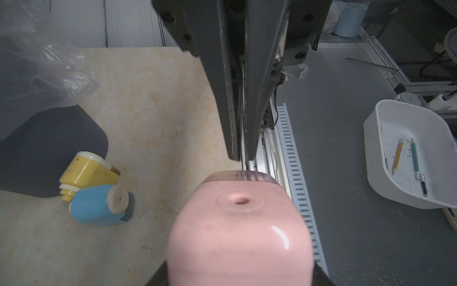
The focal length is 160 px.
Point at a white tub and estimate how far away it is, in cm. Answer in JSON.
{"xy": [397, 119], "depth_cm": 43.4}
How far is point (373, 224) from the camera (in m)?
0.34
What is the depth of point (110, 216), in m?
0.28
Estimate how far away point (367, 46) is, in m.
0.64
